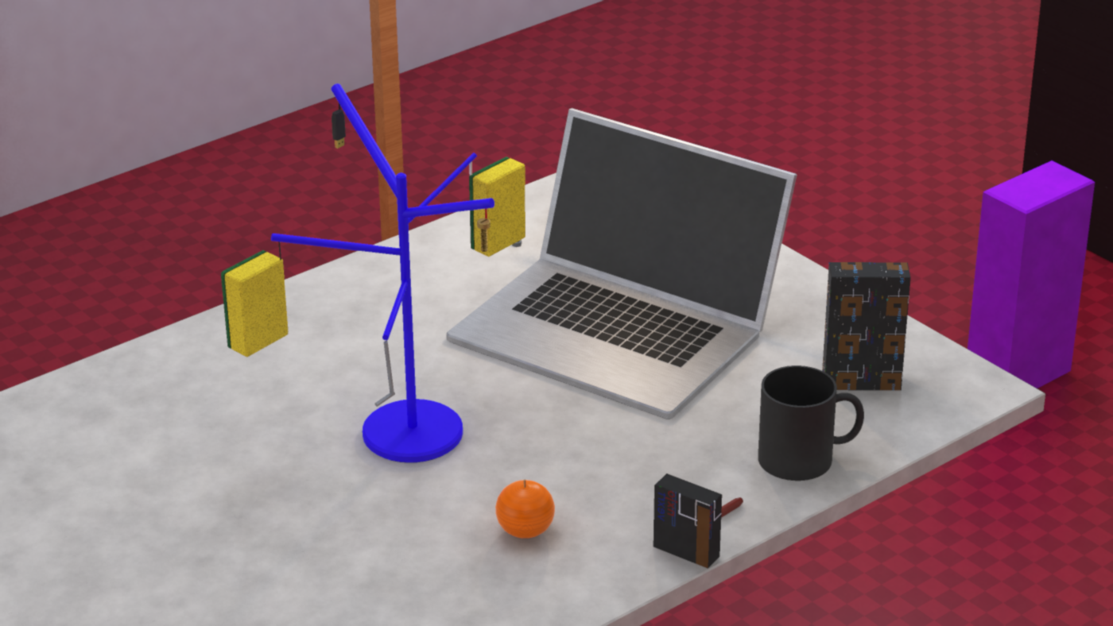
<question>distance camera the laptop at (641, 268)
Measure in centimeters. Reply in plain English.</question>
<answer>It's roughly 330 centimetres from the lens.</answer>
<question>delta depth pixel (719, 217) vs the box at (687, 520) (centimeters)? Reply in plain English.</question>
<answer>Depth difference is 44 centimetres.</answer>
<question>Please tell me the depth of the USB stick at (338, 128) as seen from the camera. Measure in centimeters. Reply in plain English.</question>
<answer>The USB stick at (338, 128) sits about 296 centimetres away.</answer>
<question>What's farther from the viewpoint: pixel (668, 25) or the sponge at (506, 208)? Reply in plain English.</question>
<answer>I'd go with pixel (668, 25).</answer>
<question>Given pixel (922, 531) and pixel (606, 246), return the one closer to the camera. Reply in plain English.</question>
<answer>Pixel (606, 246) is closer.</answer>
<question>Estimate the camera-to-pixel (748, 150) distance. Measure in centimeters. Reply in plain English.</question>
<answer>I'd estimate 556 centimetres.</answer>
